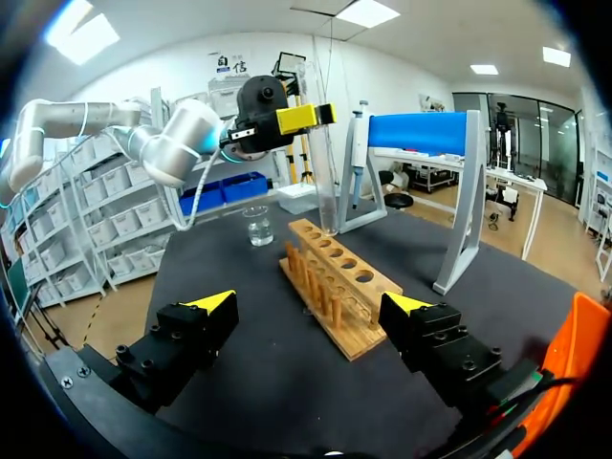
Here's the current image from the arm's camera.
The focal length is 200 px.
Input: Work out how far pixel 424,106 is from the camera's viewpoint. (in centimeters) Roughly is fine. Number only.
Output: 330
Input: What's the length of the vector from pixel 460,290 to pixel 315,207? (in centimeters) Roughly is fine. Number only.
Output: 51
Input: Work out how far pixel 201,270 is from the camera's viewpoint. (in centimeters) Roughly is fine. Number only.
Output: 41
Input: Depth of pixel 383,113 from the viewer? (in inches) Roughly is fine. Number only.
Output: 114
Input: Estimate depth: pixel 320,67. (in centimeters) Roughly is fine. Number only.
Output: 219
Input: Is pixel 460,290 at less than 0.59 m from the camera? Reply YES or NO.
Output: YES
